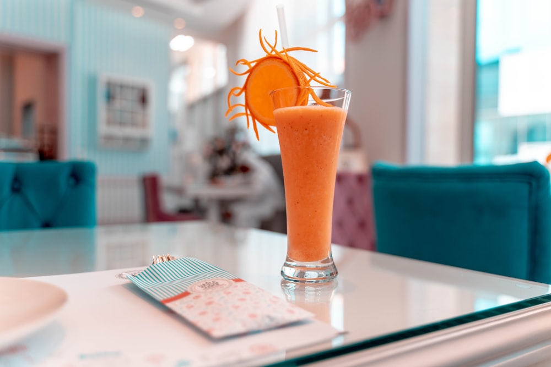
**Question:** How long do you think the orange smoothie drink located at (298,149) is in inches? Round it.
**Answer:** 10 in.

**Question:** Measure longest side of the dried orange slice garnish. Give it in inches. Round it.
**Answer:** 5 in.

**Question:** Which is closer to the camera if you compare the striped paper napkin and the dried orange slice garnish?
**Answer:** The striped paper napkin.

